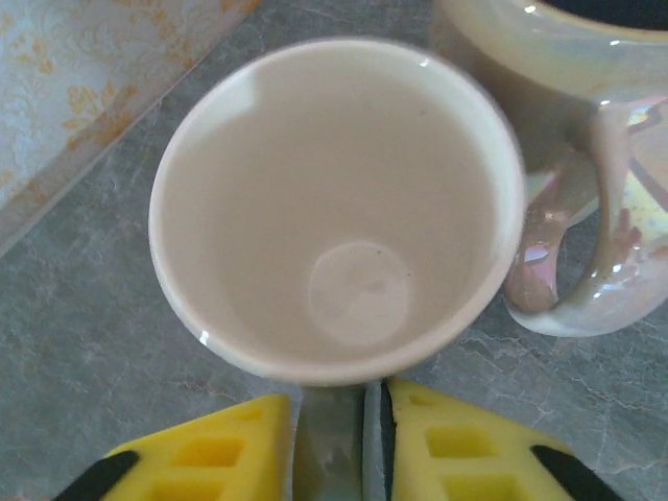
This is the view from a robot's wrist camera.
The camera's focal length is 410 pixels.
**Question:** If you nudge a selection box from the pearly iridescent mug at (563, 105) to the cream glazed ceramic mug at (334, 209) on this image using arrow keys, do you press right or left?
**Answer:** Left.

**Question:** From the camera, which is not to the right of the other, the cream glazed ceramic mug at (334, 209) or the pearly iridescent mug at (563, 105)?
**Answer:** The cream glazed ceramic mug.

